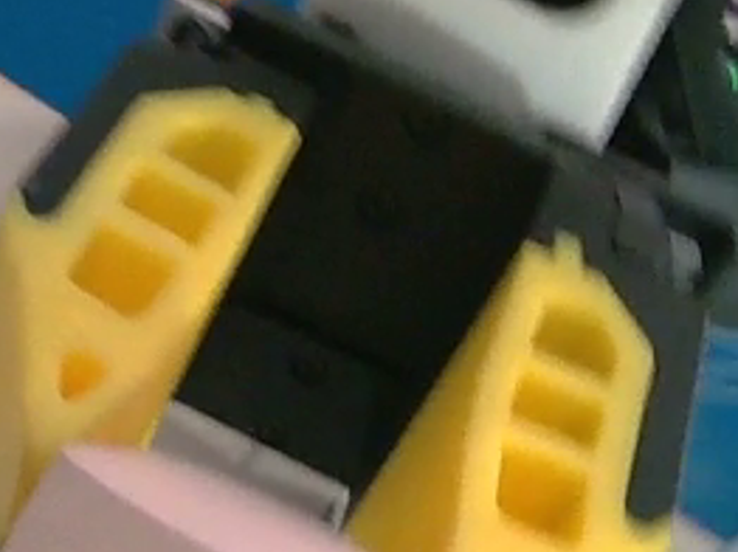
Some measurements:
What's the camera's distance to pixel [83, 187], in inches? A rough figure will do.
about 5 in
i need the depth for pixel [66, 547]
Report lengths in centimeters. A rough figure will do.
about 8 cm
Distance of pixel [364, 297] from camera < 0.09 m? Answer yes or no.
no
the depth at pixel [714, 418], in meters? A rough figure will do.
about 0.74 m
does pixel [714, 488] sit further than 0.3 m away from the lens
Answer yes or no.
yes
